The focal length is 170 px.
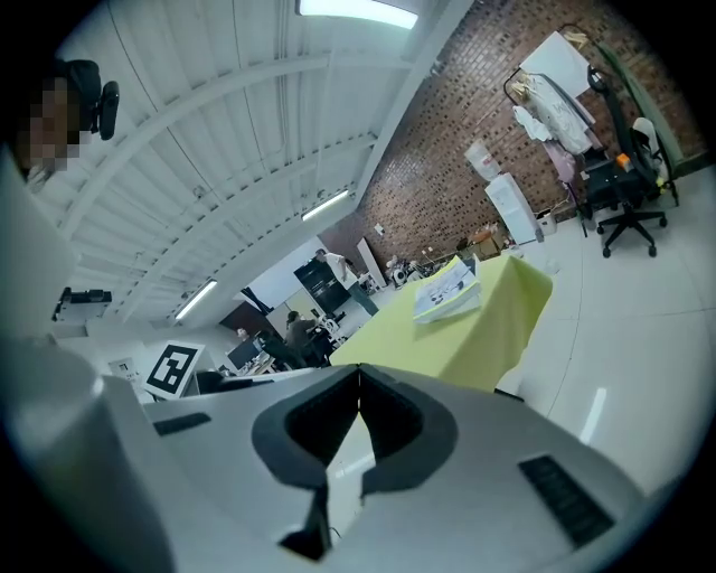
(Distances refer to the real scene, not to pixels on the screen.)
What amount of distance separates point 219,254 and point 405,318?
3.662 m

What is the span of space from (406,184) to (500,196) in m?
1.808

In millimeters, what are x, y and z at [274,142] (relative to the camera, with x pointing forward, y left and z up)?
(1658, 1041, 1756)

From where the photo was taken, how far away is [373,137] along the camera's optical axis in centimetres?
269.6

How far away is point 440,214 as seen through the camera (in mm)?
2750

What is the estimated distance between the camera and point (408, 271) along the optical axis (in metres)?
2.891

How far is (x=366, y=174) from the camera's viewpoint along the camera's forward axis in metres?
3.537

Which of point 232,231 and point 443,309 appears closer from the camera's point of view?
point 443,309

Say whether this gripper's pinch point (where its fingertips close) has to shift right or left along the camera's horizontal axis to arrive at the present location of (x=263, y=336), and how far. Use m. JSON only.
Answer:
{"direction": "left", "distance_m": 1.182}

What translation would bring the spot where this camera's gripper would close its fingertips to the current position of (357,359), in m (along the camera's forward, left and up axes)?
(0.472, -0.007, -0.226)

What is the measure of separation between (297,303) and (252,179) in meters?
4.856

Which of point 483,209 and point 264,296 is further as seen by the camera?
point 264,296

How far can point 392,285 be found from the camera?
499.6 cm

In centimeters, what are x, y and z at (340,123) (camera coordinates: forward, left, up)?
(203.6, 25.7, 242.5)

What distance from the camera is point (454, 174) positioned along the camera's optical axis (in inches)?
81.15

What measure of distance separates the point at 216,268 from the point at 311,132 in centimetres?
317.8

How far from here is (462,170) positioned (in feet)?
6.325

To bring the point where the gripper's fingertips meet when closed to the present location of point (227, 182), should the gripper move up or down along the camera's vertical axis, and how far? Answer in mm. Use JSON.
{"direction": "up", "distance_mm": 1323}

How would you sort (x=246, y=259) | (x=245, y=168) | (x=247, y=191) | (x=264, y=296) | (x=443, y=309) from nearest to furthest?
(x=443, y=309) < (x=245, y=168) < (x=247, y=191) < (x=246, y=259) < (x=264, y=296)

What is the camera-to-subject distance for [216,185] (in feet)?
5.143

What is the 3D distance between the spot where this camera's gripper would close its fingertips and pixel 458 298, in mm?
363

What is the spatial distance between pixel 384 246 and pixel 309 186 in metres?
2.703

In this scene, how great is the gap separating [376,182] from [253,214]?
8.723 feet

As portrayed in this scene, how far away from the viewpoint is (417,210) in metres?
3.127

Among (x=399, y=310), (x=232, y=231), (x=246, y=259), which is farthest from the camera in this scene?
(x=246, y=259)

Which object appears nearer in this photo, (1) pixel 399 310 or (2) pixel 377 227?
(1) pixel 399 310

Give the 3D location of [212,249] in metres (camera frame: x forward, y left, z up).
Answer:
(2.462, 2.592, 0.591)
